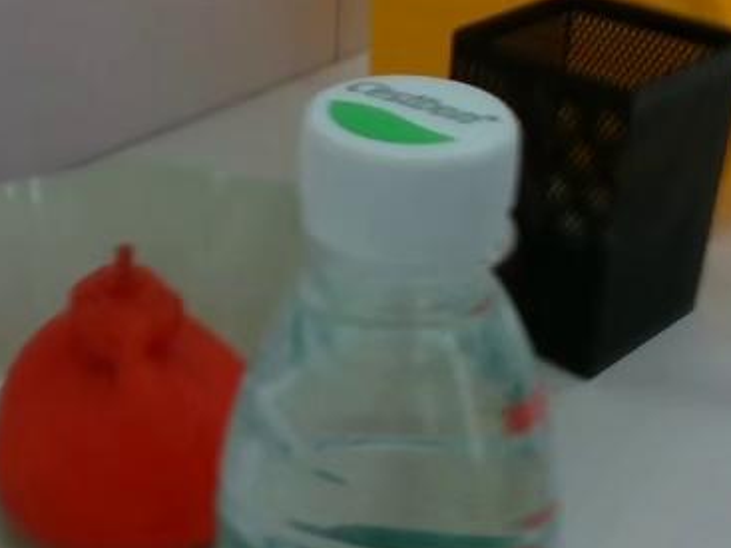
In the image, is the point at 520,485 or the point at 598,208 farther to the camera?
the point at 598,208

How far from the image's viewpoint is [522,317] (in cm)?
43.9

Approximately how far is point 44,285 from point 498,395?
0.265 m

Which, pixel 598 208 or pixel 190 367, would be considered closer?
pixel 190 367

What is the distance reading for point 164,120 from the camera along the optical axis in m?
0.587

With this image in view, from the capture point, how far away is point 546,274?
423mm

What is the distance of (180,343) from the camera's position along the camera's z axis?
33.7cm

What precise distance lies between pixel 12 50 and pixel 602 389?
27.6cm

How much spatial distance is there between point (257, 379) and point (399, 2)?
0.420 meters

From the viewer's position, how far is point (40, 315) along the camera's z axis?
16.62 inches

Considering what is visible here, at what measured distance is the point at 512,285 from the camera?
43.7 centimetres

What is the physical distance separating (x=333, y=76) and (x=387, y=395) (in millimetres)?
490

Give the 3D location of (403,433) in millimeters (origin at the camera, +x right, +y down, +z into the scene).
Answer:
(6, 25, 189)

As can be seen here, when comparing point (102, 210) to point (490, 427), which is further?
point (102, 210)

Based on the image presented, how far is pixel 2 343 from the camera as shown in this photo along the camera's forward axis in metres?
0.413

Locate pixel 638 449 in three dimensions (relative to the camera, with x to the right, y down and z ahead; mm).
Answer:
(87, 56, 395)

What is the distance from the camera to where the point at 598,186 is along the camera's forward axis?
395 millimetres
